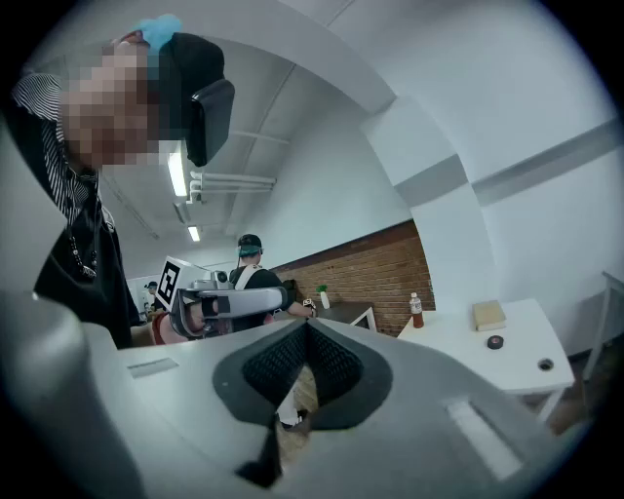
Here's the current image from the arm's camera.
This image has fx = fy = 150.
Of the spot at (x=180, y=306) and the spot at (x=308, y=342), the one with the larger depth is the spot at (x=180, y=306).
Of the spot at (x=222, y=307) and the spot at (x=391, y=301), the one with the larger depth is the spot at (x=391, y=301).
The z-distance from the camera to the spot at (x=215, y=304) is 6.0 inches.
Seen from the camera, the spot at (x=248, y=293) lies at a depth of 6.3 inches.
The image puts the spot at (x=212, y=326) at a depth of 6.0 inches.
